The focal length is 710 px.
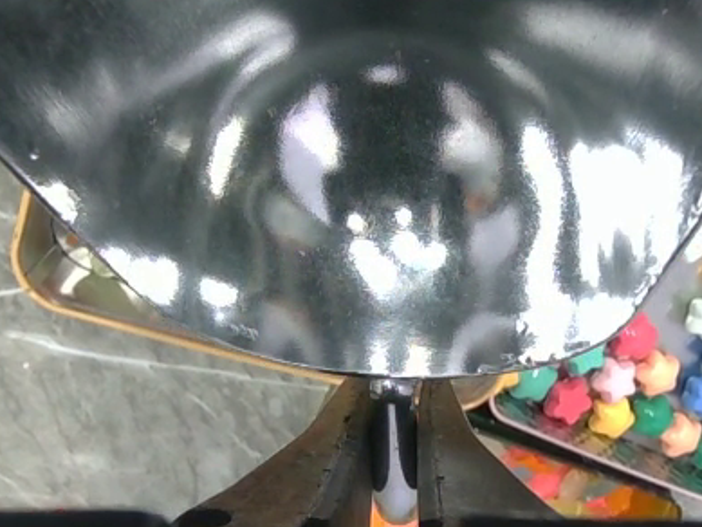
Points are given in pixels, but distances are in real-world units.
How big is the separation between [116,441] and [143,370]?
3.6 cm

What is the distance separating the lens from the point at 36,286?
25.5cm

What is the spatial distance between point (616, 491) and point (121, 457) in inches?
8.88

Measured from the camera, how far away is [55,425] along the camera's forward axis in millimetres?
318

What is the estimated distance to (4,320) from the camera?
0.30m

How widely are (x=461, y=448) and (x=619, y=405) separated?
269mm

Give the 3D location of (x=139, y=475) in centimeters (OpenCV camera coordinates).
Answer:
(-9.6, 9.7, 33.0)

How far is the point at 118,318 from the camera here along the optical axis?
0.27 m

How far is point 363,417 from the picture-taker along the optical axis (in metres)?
0.12

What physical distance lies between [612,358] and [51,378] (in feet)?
0.84

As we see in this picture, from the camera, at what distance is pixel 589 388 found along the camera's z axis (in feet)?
1.11

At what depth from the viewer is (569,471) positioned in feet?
0.99

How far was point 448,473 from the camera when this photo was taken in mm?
89

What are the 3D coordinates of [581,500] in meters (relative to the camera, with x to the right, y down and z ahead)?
(0.107, 0.111, 0.316)

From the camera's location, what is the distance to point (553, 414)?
32.9 centimetres

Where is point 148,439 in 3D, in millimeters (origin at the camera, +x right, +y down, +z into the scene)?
(-90, 79, 326)

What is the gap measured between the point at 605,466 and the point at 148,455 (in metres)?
0.21
